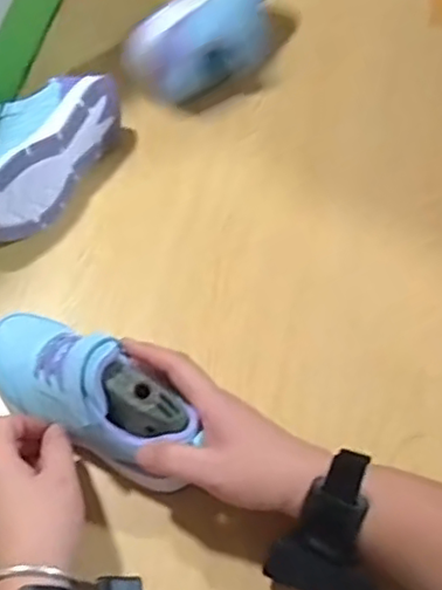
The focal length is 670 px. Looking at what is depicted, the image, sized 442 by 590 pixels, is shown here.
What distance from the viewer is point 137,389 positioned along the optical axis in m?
0.458

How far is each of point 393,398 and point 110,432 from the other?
244 millimetres

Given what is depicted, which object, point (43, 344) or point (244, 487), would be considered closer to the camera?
point (244, 487)

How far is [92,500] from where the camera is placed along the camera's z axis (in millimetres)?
497

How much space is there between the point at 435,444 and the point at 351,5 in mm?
529

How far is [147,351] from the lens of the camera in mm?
480

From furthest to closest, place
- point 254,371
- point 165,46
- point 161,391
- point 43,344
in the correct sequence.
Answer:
point 165,46, point 254,371, point 43,344, point 161,391

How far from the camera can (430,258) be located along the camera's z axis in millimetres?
639

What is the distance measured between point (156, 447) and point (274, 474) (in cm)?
8.0

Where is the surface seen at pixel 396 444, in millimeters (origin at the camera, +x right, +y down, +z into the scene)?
(136, 118, 541)

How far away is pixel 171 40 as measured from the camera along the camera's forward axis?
0.667 m

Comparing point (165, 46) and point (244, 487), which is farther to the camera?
point (165, 46)

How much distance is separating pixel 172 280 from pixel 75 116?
0.568ft

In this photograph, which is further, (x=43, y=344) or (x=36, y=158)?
(x=36, y=158)

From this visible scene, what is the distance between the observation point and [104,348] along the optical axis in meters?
0.462

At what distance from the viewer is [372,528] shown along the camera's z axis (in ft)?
1.387

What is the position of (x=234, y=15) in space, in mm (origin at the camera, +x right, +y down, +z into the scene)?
(10, -274, 692)

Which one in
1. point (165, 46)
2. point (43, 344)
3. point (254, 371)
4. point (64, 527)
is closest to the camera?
point (64, 527)

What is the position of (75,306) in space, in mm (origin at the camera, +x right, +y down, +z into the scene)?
(-130, 10, 589)

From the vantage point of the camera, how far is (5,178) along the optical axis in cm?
56.1

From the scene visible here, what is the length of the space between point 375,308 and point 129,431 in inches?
10.44

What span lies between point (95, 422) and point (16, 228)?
0.740 feet

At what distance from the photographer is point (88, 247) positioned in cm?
62.8
